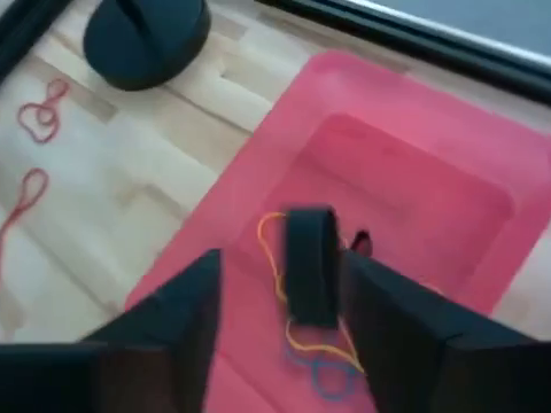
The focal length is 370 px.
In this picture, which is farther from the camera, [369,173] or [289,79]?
[289,79]

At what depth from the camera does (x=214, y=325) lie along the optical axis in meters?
0.091

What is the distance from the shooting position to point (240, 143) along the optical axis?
0.360 metres

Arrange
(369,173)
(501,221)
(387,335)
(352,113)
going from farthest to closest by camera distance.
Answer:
1. (352,113)
2. (369,173)
3. (501,221)
4. (387,335)

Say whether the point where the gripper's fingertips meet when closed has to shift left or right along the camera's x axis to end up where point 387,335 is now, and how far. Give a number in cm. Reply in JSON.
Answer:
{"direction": "right", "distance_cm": 1.9}

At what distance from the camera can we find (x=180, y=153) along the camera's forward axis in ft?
1.226

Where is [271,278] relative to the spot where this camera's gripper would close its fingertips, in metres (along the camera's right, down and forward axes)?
(-0.007, 0.041, 0.199)

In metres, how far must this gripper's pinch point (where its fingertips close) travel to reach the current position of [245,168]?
0.194

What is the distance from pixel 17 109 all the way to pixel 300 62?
36.8cm

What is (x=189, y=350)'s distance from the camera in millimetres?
69

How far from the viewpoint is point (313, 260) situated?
250 mm

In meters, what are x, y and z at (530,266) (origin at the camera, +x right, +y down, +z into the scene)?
(0.178, 0.042, 0.270)

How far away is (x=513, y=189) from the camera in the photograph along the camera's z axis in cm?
28.7

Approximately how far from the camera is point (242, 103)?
0.375 meters

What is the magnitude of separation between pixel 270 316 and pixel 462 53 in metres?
0.274

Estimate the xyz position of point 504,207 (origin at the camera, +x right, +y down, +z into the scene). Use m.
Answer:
(0.169, 0.000, 0.285)

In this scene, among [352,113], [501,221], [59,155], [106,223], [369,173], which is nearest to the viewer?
[501,221]

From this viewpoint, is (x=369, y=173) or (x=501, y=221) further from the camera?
(x=369, y=173)

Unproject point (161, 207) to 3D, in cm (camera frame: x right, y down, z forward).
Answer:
(-11.2, 0.1, 35.8)

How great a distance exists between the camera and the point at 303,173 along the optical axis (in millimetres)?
333

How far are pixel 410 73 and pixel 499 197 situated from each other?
0.134 meters

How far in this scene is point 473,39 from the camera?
0.328 metres

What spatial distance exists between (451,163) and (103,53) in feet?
1.266

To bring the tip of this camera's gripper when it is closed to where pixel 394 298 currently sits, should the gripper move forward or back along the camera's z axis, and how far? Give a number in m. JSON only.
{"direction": "back", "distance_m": 0.034}

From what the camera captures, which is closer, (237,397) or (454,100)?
(237,397)

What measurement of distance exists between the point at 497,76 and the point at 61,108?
1.513ft
